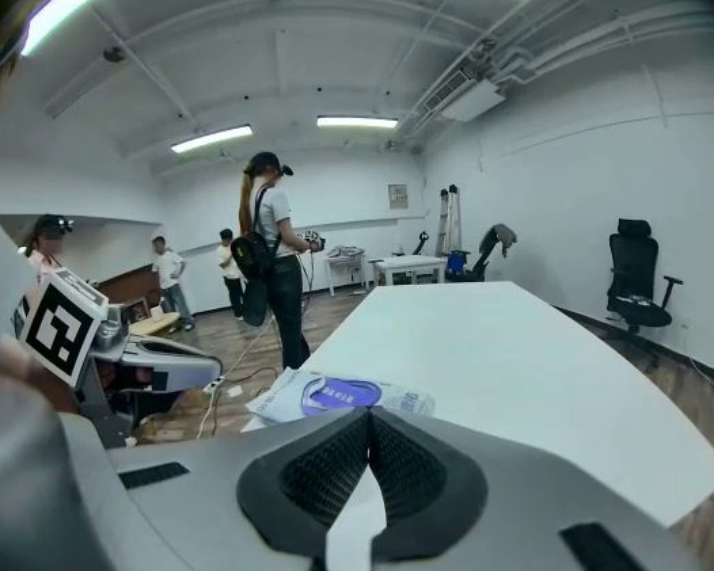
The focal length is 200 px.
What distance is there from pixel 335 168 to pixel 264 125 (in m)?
1.584

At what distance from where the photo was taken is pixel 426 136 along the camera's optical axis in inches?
144.21

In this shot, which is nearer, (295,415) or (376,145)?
(295,415)

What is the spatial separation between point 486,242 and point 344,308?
2.236 m

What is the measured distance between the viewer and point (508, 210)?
2.433m

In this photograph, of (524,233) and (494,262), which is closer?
(524,233)

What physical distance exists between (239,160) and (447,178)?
13.294 feet

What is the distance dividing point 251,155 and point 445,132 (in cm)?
373.0

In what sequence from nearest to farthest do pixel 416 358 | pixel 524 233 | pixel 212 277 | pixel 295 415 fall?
pixel 295 415 < pixel 416 358 < pixel 524 233 < pixel 212 277

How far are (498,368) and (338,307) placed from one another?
3091 millimetres

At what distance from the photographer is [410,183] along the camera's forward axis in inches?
170.29

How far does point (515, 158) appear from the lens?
2.107 metres

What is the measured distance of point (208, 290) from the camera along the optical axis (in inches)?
148.61

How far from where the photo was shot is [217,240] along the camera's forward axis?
3659mm

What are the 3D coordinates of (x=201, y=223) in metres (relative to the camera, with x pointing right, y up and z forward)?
(-3.073, 1.276, 3.503)

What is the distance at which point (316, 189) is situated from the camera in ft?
12.900

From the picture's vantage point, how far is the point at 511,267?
255.0 cm

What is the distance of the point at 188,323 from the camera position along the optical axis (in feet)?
10.053

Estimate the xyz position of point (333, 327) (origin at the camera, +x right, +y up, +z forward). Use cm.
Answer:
(-30.7, -53.6, 256.6)

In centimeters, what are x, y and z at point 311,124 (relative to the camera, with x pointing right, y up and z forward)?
(-82.1, 282.2, 308.4)

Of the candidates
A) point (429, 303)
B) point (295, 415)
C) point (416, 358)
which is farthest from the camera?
point (429, 303)

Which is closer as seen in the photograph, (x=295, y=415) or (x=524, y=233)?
(x=295, y=415)

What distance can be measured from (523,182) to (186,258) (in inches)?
230.91
